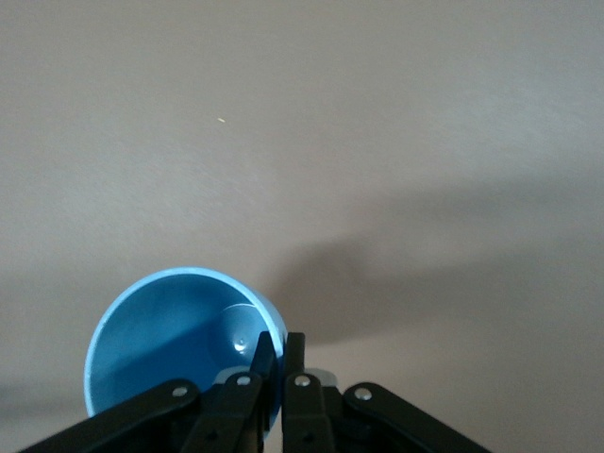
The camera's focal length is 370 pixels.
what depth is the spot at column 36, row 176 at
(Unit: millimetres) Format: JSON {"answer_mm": 297}
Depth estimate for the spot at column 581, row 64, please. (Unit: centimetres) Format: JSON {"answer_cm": 27.3}
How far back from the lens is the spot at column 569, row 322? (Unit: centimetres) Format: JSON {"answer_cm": 29.1}
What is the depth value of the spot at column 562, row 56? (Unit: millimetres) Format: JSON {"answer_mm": 273}
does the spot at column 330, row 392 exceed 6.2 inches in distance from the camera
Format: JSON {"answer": false}
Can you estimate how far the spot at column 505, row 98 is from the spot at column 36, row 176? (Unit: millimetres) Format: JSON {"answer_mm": 378}
